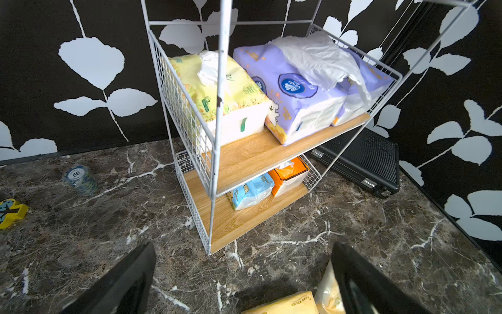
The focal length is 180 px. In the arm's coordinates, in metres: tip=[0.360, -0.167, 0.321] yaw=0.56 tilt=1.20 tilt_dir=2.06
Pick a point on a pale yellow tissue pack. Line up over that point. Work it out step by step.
Pale yellow tissue pack: pixel (298, 303)
Where the gripper would land: (216, 300)
Gap right in the picture ≈ 0.135 m
Gap up in the picture ≈ -0.007 m
Picture right, in the arm's axes = (cos(yaw), sin(yaw)) = (cos(0.56), sin(0.56)) = (0.847, 0.531)
Picture up, in the arm's axes = (-sin(yaw), cos(yaw)) = (-0.531, 0.847)
Move = gap right × picture right + gap up × picture up = 0.135 × (0.847, 0.531) + (-0.007) × (-0.531, 0.847) = (0.118, 0.066) m
New position = tip + move = (0.360, -0.167) + (0.118, 0.066) = (0.478, -0.101) m
Length of the move = √(0.118² + 0.066²) = 0.135 m
Lined up to begin with (within 0.02 m)? 0.135 ≥ 0.02, so no
